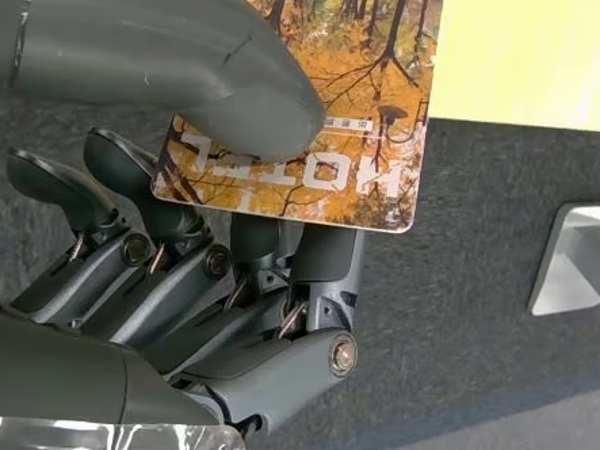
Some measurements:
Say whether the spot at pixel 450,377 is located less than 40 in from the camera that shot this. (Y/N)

N

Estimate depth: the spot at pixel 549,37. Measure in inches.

It's about 12.6 in away.

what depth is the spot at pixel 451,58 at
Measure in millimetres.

Close to 299 mm.

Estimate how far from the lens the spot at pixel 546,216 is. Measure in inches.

57.4 in.

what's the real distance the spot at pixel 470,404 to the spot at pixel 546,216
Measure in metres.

About 0.577 m.

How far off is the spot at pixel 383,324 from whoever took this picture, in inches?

Looks like 54.6 in.

